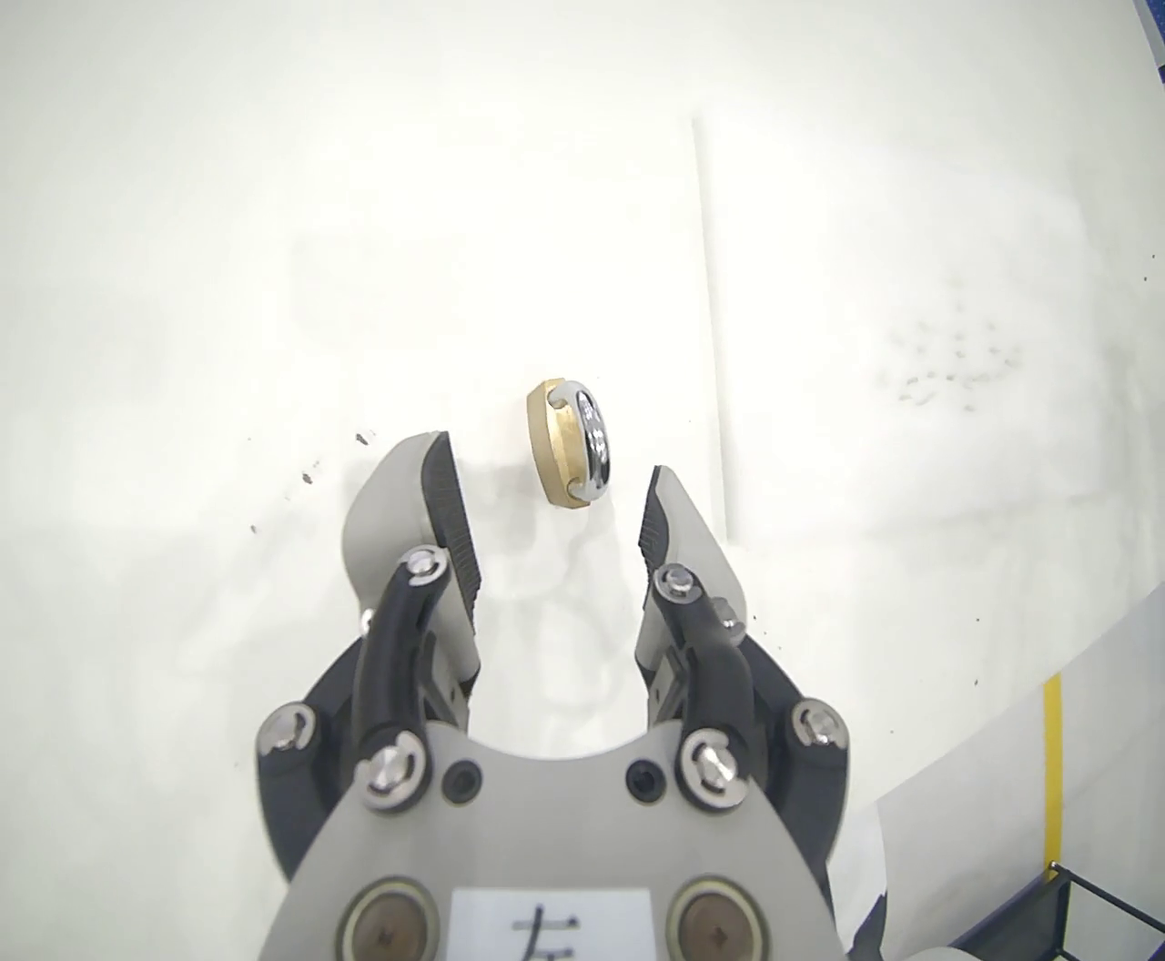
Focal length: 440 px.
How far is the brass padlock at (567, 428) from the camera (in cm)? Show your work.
Physical size ≈ 4.3 cm
Opposite edges: (558, 378), (581, 507)
Apparent size = sqrt((581 - 558)^2 + (507 - 378)^2) = 131 px
Distance from the camera = focal length * physical size / apparent size = 440 * 4.3 / 131 = 14.4 cm
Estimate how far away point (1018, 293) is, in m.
0.24
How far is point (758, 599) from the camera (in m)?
0.20
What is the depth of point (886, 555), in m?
0.22
